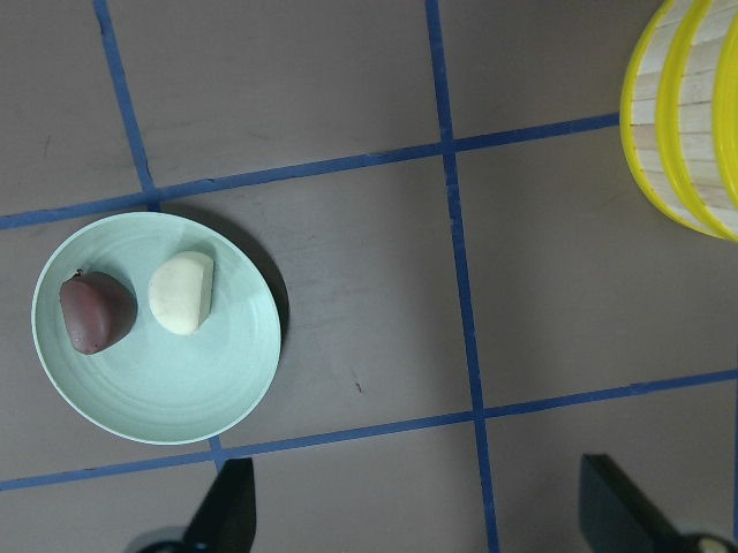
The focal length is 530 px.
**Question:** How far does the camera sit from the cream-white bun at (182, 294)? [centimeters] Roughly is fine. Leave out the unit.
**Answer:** 40

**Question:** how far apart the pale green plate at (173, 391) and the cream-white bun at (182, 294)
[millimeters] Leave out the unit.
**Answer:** 109

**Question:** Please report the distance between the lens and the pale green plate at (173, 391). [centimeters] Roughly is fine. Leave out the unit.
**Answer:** 46

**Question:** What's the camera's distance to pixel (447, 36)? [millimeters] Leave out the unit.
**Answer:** 401

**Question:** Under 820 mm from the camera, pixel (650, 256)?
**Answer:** Yes.

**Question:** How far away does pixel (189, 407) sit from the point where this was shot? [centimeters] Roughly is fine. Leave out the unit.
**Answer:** 47

